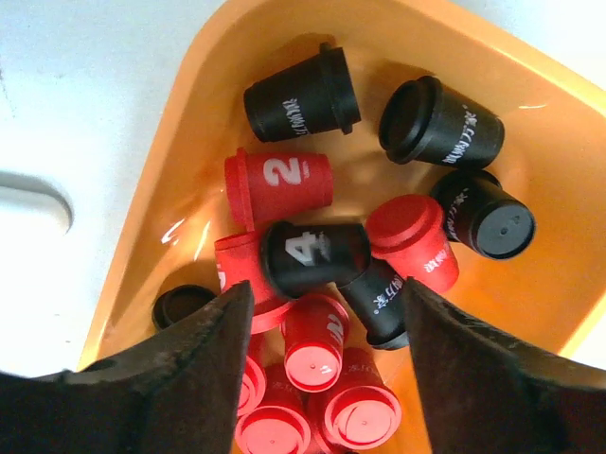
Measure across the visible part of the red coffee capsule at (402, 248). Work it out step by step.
Actual size ≈ 3.1 cm
Edge pixels: (376, 256), (445, 237)
Size in the image = √((445 − 376)² + (256 − 237)²) = 72 px
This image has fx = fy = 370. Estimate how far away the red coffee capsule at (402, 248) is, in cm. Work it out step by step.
Distance = focal length × actual size ÷ size in the image = 370 × 3.1 ÷ 72 = 15.9 cm
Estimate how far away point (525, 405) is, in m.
0.063
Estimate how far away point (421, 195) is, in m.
0.162
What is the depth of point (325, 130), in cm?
15.3
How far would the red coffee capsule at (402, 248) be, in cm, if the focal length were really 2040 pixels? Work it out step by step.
Distance = focal length × actual size ÷ size in the image = 2040 × 3.1 ÷ 72 = 87.8 cm
